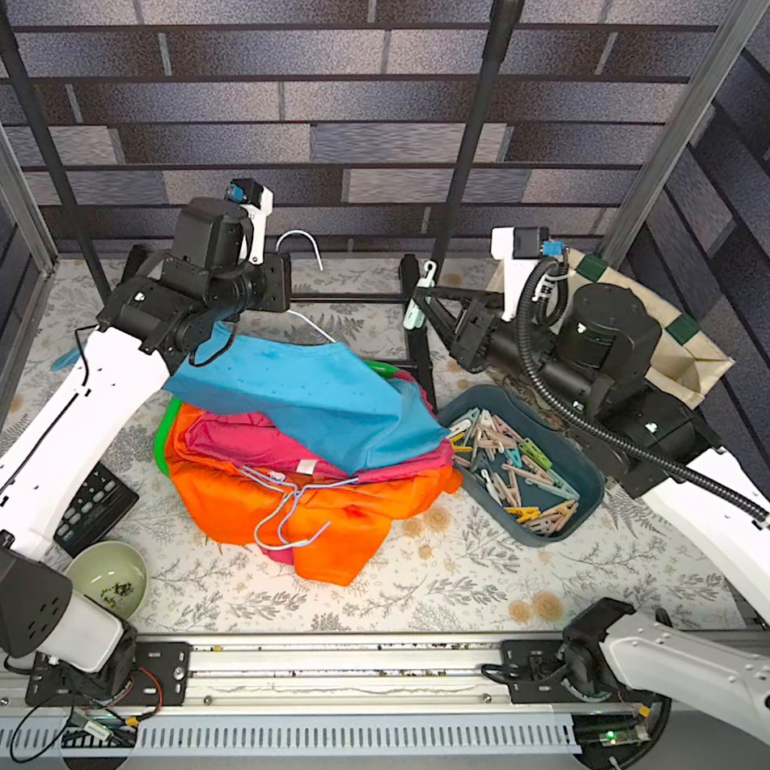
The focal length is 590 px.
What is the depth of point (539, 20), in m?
0.908
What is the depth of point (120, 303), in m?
0.516
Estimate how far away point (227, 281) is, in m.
0.601
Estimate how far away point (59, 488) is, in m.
0.445
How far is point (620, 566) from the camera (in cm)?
84.6
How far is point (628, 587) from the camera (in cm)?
82.3
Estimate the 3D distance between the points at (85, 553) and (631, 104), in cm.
112.9
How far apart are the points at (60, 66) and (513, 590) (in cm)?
105.7
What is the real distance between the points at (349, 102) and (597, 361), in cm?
67.9
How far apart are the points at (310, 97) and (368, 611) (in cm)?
80.9
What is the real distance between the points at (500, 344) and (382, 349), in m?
0.520
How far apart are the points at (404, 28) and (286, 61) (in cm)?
19.2
